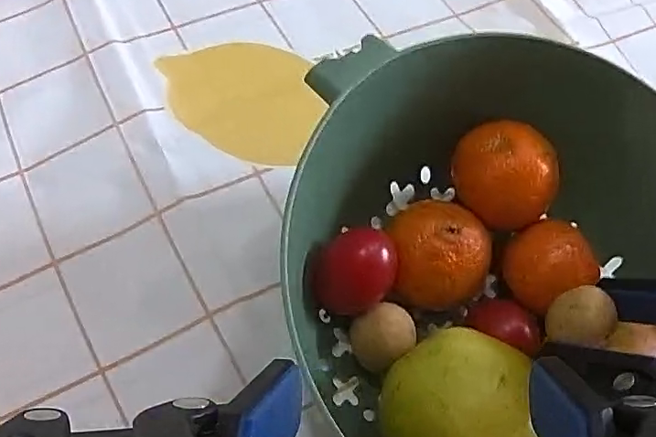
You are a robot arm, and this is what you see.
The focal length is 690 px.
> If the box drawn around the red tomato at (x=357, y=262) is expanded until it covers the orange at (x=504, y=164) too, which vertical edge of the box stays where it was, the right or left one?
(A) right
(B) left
(B) left
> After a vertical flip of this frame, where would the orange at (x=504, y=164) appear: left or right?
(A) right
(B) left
(A) right
